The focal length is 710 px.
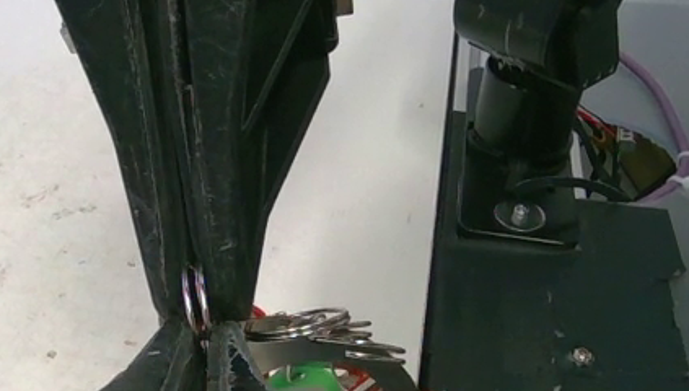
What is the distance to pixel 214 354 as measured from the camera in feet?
0.38

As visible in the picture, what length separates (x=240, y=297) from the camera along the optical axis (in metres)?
0.14

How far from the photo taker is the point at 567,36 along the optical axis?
1.368ft

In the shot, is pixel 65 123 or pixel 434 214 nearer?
pixel 434 214

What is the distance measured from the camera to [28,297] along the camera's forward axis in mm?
389

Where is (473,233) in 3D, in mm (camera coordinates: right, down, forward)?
(76, 24, 447)

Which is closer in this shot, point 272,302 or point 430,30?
point 272,302

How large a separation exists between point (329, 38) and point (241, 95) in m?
0.06

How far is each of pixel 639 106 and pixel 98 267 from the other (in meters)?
0.42

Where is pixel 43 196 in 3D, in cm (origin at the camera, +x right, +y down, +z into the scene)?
(-20.6, 0.0, 46.0)

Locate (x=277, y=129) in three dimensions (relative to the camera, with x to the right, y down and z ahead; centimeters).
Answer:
(-1.6, -1.5, 16.5)

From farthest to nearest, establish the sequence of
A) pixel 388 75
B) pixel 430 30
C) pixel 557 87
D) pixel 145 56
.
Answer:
pixel 430 30 → pixel 388 75 → pixel 557 87 → pixel 145 56

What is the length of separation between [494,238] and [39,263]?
28.0 centimetres

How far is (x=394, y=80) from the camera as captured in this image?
59.0 centimetres

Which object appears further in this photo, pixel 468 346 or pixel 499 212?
pixel 499 212

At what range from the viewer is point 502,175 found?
19.21 inches

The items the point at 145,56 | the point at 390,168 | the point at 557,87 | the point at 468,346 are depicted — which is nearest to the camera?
the point at 145,56

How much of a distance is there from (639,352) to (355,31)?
378mm

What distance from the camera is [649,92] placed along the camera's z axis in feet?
1.94

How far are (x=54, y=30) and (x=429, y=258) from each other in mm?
435

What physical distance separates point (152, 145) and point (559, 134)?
38.8cm

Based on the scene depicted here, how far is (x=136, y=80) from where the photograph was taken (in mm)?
136

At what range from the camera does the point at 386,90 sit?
578 millimetres
